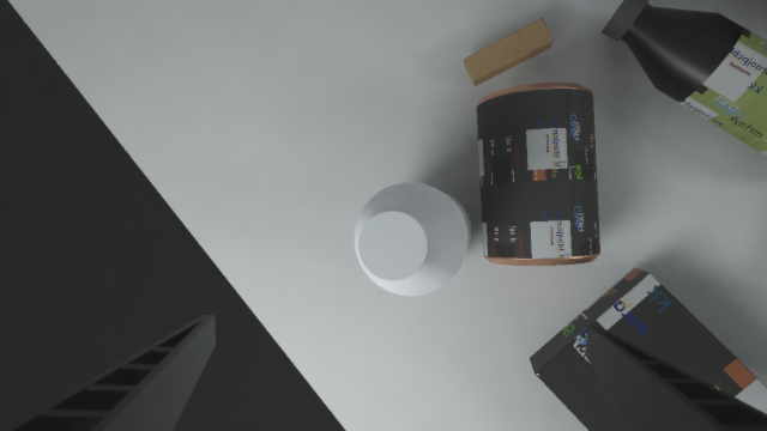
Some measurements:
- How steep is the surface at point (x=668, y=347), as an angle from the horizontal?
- 0 deg
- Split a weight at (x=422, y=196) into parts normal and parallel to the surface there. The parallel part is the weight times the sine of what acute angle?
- 63 deg
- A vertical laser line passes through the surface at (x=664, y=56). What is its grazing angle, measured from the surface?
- 41 deg
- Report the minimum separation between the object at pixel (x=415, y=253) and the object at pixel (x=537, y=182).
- 0.008 metres
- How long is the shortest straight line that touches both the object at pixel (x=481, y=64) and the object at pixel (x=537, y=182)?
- 0.021 metres
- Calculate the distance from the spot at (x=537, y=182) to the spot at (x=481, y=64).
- 0.109 metres
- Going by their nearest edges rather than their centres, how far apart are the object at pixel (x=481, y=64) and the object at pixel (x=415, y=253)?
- 0.083 metres
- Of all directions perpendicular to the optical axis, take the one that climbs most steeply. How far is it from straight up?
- 79 deg
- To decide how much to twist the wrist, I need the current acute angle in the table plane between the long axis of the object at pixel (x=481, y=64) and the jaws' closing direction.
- 27 deg
